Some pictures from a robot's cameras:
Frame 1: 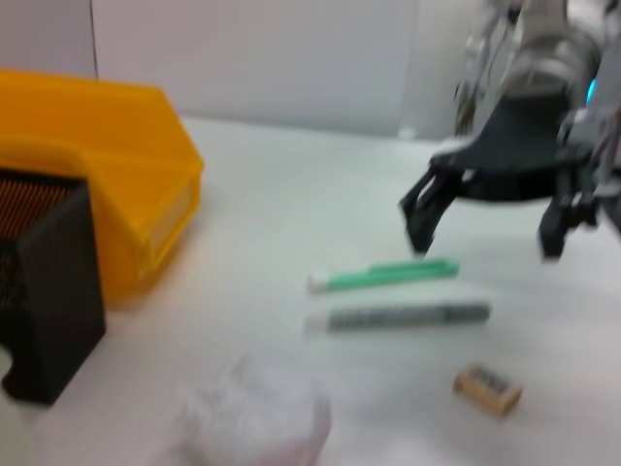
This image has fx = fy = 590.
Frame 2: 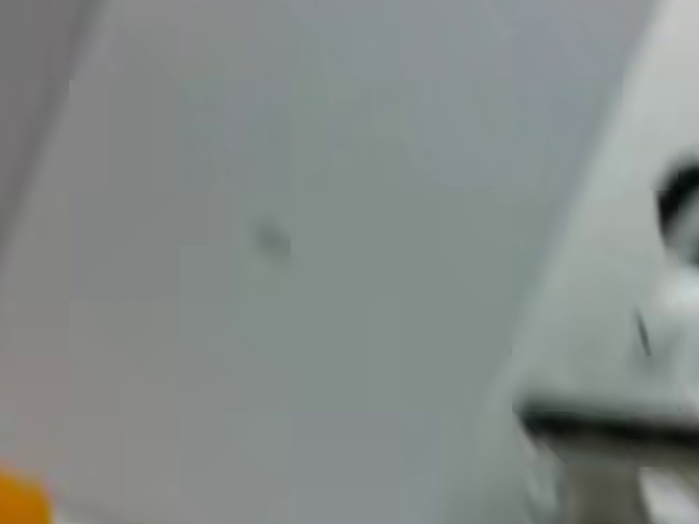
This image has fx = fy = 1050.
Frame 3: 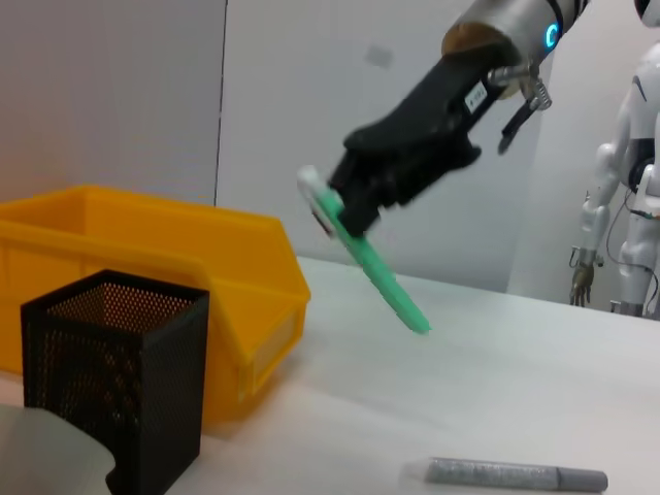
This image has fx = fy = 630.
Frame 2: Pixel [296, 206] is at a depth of 813 mm.
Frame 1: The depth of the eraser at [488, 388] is 347 mm.
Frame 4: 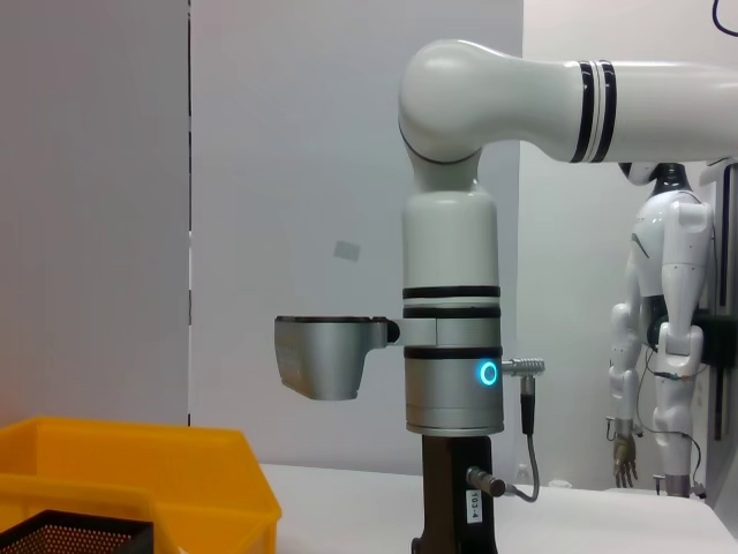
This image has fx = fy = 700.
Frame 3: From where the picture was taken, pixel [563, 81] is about 2455 mm away.
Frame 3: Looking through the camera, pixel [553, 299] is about 2622 mm away.
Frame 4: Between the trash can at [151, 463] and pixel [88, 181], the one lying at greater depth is pixel [88, 181].
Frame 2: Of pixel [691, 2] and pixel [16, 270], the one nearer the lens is pixel [16, 270].
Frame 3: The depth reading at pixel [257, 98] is 814 mm.
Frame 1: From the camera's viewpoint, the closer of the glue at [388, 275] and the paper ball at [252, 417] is the paper ball.
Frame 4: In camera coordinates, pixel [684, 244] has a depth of 1857 mm.
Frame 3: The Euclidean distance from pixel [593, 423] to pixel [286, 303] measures 260 mm.
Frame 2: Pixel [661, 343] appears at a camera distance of 2125 mm.
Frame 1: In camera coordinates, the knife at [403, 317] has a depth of 408 mm.
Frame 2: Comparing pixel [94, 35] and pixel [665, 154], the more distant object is pixel [665, 154].
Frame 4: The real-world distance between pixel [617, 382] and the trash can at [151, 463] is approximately 2095 mm.
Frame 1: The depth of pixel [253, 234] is 516 mm.
